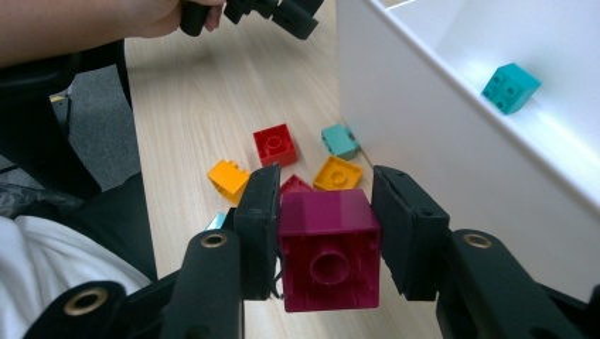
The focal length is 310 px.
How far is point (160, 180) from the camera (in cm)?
28.7
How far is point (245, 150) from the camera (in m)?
0.296
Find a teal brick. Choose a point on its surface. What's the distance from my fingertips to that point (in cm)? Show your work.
Where the fingertips would meet: at (323, 187), depth ≈ 11.2 cm
Teal brick: at (508, 89), depth ≈ 26.6 cm
Forward = object depth - fingertip depth = 26.6 - 11.2 = 15.4 cm
Right of the fingertips ≈ 17.3 cm
Down from the fingertips ≈ -7.6 cm
Distance = √(forward² + right² + down²) = √(15.4² + 17.3² + (-7.6)²) = 24.4 cm
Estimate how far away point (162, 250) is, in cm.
25.0
